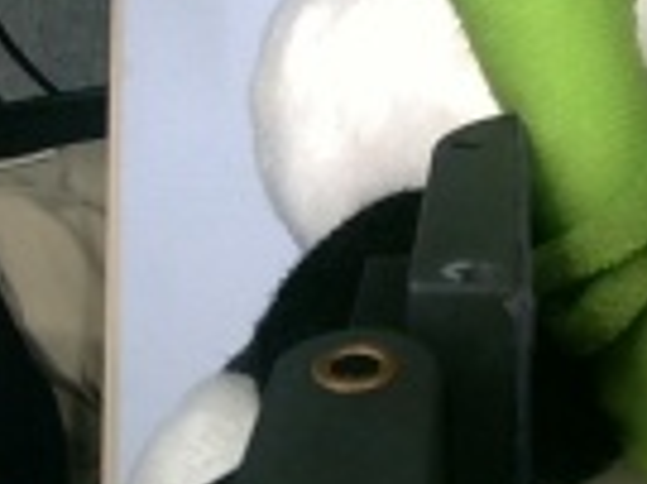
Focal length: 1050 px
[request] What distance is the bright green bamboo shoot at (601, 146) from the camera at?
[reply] 102 mm
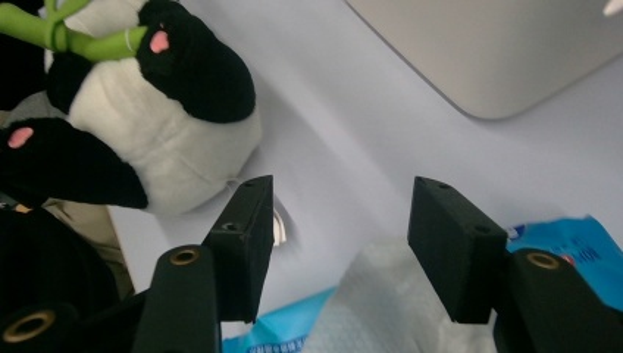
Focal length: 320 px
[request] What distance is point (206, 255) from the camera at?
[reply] 67 mm
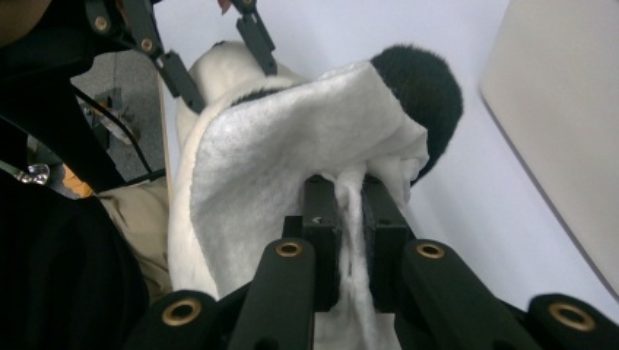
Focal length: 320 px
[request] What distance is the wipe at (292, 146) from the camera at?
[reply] 93 mm
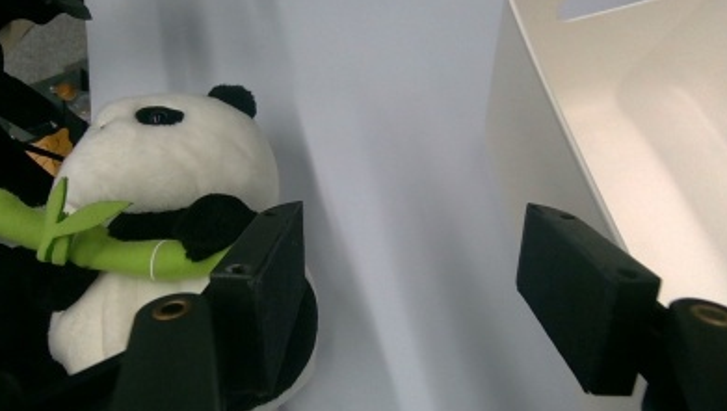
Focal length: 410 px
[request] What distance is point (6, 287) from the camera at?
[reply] 393 mm
